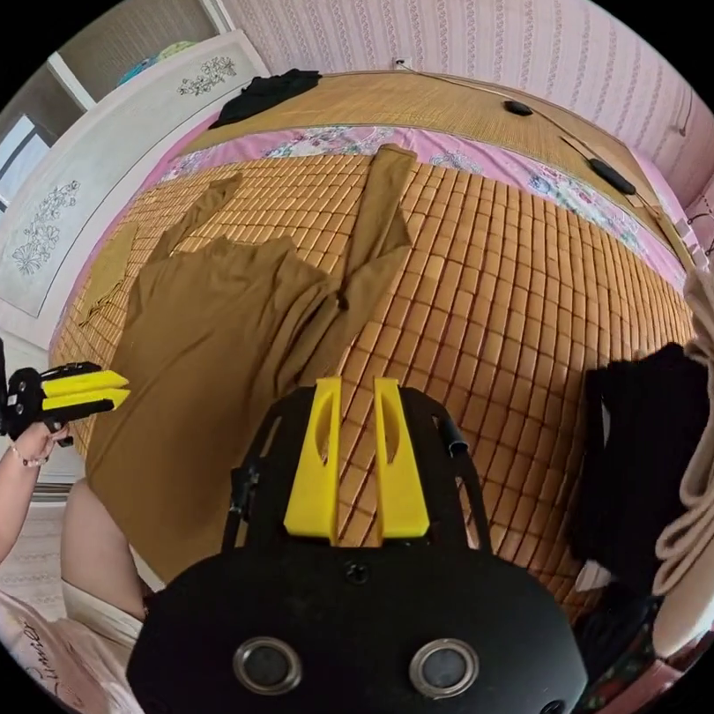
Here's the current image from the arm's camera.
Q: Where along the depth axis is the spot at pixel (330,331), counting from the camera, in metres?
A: Its depth is about 0.269 m.
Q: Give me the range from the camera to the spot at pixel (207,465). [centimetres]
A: The depth is 25.1 cm.
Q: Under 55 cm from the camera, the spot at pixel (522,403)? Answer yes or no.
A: Yes
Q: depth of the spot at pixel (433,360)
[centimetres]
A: Looks like 24.9 cm.
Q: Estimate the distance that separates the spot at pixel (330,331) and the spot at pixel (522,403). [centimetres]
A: Straight line: 21.7 cm.
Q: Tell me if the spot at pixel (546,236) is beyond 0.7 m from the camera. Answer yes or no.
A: No
